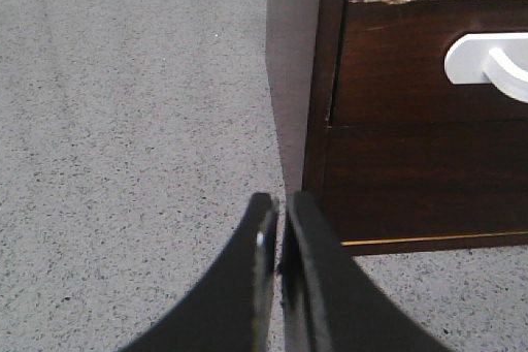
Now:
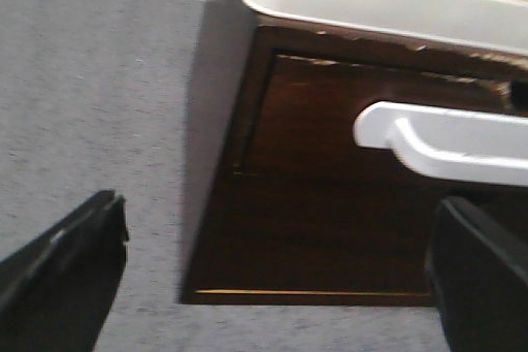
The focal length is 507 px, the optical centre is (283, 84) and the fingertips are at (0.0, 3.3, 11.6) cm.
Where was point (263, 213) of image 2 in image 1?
[362, 164]
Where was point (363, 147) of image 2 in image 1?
[458, 84]
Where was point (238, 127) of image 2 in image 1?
[321, 81]
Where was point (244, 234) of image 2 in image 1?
[348, 187]
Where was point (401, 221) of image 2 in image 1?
[511, 157]
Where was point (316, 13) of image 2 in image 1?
out of view
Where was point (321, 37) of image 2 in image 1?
out of view
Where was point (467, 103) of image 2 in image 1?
out of view
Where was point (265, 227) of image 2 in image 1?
[367, 178]
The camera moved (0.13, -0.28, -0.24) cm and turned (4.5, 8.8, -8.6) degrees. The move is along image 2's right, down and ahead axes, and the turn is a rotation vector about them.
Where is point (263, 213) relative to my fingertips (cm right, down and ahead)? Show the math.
Same point in image 1: (362, 164)
Lens distortion: small
With the camera's turn undone = (362, 164) rotated by (-4.5, -8.8, 8.6) degrees = (269, 210)
Disparity in x = 269 - 263 = 6 px, too small to triangulate
Depth by eye ~ 30.6 cm
Right of the camera = (x - centre x) * depth / focal length = (263 - 283) * 30.6 / 507 = -1.2 cm
Down from the camera = (y - centre y) * depth / focal length = (213 - 84) * 30.6 / 507 = 7.8 cm
From the fingertips = (right, down, depth) - fingertips = (-1.2, 7.8, 30.6) - (0.0, 3.3, 11.6) = (-1.2, 4.5, 19.0) cm
Between the fingers? no
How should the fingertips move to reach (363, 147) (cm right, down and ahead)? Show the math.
Same point in image 1: (458, 84)
Lens distortion: small
With the camera's turn undone = (458, 84) rotated by (-4.5, -8.8, 8.6) degrees = (371, 143)
Disparity in x = 371 - 363 = 8 px, too small to triangulate
Depth by eye ~ 29.1 cm
Right of the camera = (x - centre x) * depth / focal length = (363 - 283) * 29.1 / 507 = 4.6 cm
Down from the camera = (y - centre y) * depth / focal length = (147 - 84) * 29.1 / 507 = 3.6 cm
From the fingertips = (right, down, depth) - fingertips = (4.6, 3.6, 29.1) - (0.0, 3.3, 11.6) = (4.6, 0.3, 17.5) cm
Between the fingers? no
